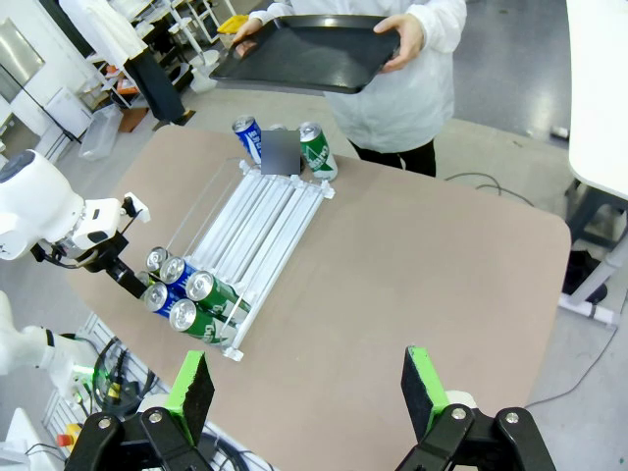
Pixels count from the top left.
Can the hand, opened 3.2 centimeters, get around the green can @ (x=315, y=147)?
Options: No | Yes
No
